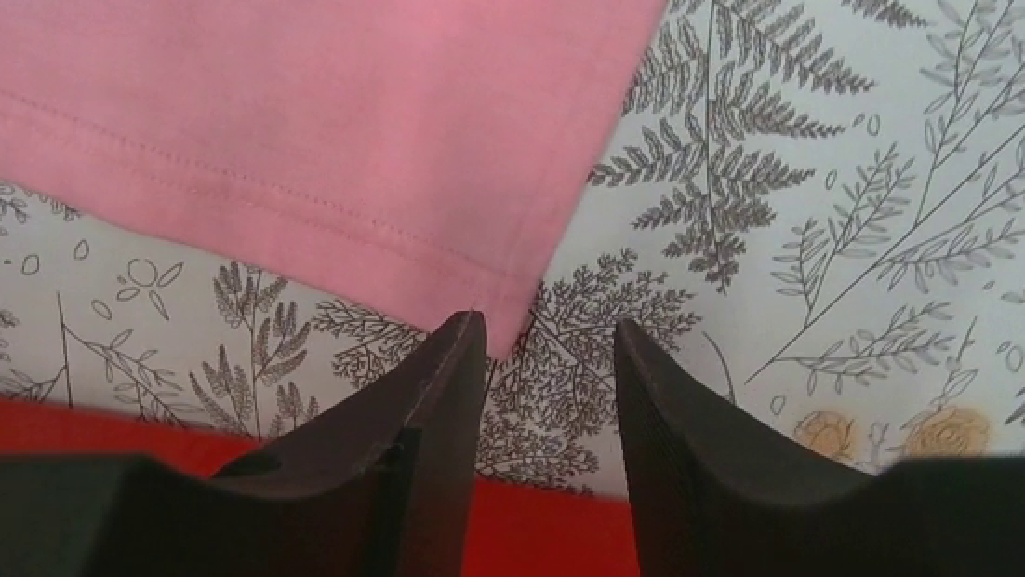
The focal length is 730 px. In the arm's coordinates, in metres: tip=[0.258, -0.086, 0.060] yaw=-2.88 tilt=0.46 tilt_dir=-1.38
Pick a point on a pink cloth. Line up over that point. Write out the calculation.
Pink cloth: pixel (319, 34)
Going straight down, the gripper lands at: (540, 238)
Error right in the image ≈ -0.052 m
Error up in the image ≈ 0.052 m
Image right, in the arm's axes = (cos(yaw), sin(yaw)) = (cos(-2.88), sin(-2.88)) = (-0.966, -0.259)
Image up, in the arm's axes = (-sin(yaw), cos(yaw)) = (0.259, -0.966)
Move = error right · image right + error up · image up = -0.052 · (-0.966, -0.259) + 0.052 · (0.259, -0.966) = (0.064, -0.037) m
New position = tip + move = (0.258, -0.086) + (0.064, -0.037) = (0.322, -0.123) m
Length of the move = √(0.064² + (-0.037)²) = 0.074 m
Lined up before the move (within 0.02 m)? 0.074 ≥ 0.02, so no
